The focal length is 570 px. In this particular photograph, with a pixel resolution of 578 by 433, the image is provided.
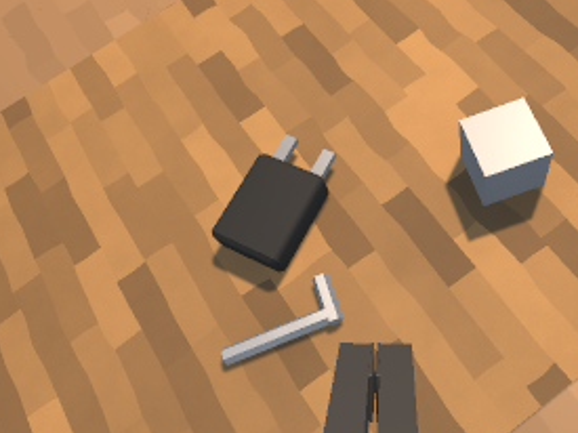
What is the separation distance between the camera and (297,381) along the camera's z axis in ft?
0.82

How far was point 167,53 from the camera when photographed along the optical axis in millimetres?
350

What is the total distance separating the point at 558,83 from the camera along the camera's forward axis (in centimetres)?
26.8

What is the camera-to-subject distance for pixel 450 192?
263 mm

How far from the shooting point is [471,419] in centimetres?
22.1

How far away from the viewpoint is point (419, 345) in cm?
23.9

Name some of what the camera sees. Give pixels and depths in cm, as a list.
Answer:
- plug [274, 207]: 26.7 cm
- hex key [291, 328]: 25.2 cm
- block [505, 152]: 23.0 cm
